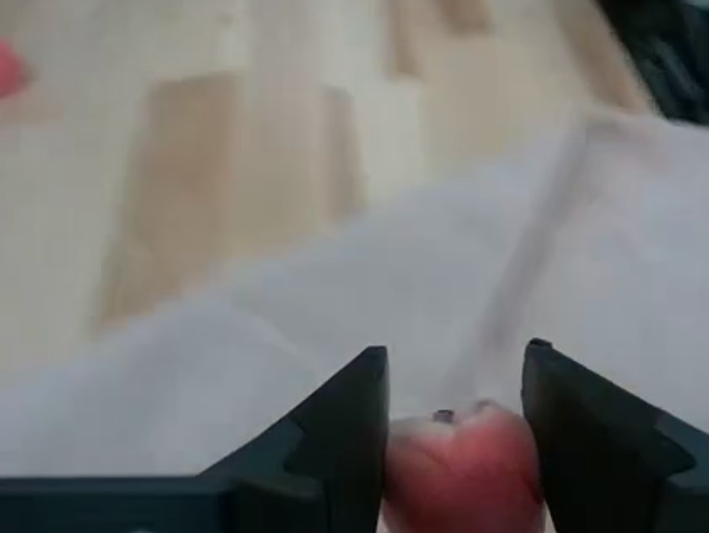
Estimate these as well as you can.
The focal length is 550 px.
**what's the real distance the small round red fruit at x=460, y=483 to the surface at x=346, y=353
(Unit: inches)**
~3.3 inches

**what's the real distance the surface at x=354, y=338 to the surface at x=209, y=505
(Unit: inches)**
~5.4 inches

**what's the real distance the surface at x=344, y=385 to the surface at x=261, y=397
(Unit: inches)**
~3.4 inches

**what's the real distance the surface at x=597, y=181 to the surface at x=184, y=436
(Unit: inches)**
~6.5 inches

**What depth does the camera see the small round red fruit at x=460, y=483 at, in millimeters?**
~89 millimeters

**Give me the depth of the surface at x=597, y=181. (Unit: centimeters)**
~19.9 centimeters

